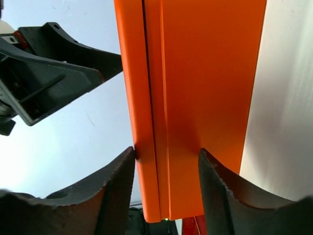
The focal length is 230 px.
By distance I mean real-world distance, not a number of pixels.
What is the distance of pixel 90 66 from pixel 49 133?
1.869ft

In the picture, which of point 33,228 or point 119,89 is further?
point 119,89

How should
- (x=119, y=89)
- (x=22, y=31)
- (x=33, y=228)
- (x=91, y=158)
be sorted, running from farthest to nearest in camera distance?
(x=91, y=158) > (x=119, y=89) > (x=22, y=31) > (x=33, y=228)

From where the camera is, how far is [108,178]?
0.094 meters

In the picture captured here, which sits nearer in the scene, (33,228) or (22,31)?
(33,228)

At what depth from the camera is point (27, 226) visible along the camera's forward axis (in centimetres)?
4.4

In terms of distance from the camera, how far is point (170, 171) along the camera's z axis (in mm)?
156

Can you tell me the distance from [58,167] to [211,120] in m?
0.848

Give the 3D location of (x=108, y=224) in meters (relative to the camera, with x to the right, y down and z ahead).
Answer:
(-0.018, 0.040, 0.086)

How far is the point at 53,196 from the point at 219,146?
0.106 metres

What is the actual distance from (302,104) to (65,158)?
0.867 metres

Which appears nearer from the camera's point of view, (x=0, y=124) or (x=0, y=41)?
(x=0, y=41)

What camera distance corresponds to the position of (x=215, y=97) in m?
0.131

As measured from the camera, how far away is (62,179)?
0.896 m

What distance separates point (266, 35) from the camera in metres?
0.113

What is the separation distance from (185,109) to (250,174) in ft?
0.202

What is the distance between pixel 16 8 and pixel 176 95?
0.664 metres

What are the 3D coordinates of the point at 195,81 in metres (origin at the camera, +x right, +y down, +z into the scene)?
(0.021, -0.020, 0.125)

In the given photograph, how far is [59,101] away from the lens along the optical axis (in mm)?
233

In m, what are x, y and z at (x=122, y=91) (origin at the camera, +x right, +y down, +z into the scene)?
(-0.107, -0.083, 0.759)

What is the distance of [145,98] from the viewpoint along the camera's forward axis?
12.7cm

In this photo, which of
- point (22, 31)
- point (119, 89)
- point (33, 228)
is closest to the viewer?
point (33, 228)

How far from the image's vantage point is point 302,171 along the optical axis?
96 mm
